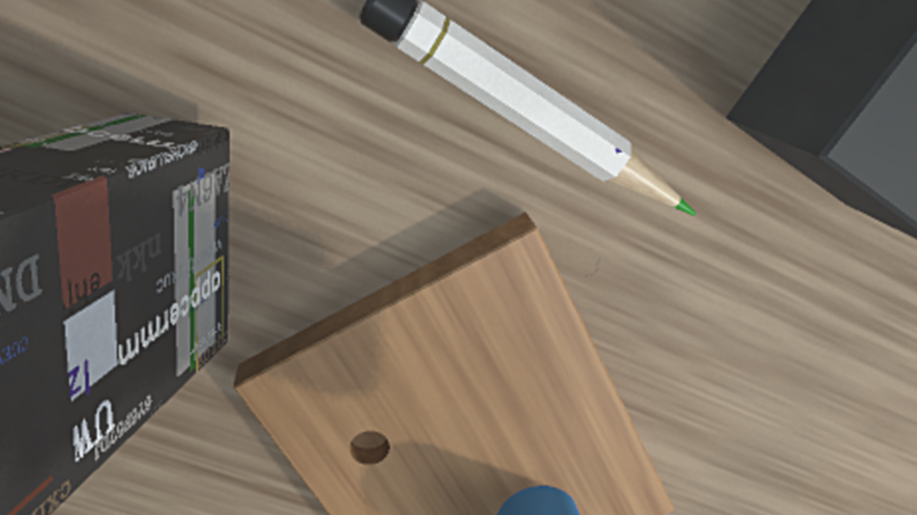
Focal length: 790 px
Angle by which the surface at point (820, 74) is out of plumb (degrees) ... 0
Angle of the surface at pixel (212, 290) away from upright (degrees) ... 17
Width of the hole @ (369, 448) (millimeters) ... 10
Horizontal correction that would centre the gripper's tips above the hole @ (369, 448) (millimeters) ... 21
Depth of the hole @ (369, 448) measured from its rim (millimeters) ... 7
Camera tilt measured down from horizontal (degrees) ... 68
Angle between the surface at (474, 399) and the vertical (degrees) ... 90
